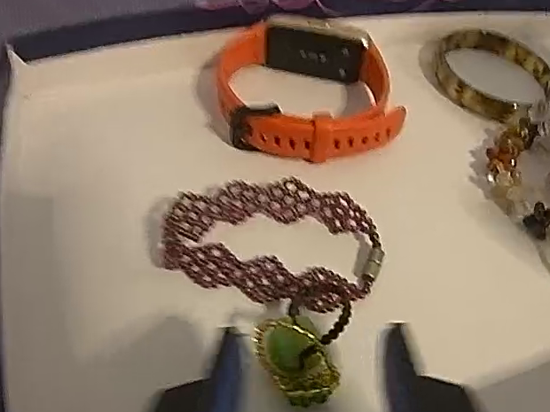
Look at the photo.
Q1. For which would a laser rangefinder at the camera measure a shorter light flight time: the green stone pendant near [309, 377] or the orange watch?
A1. the green stone pendant

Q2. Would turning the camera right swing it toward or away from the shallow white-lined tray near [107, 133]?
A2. away from

